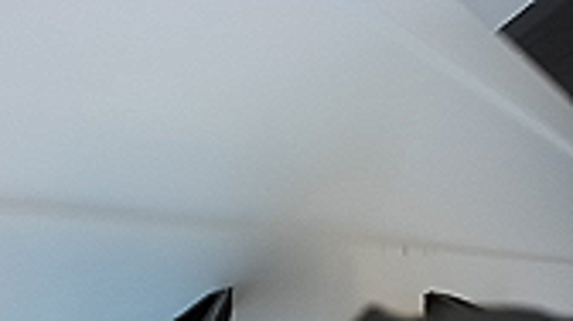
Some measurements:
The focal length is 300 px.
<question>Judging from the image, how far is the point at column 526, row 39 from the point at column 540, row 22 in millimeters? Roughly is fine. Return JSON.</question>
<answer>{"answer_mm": 54}</answer>
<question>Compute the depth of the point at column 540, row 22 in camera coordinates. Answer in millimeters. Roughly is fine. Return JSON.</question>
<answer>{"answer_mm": 927}</answer>
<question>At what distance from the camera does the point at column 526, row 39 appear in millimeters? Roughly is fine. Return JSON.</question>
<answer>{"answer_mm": 953}</answer>
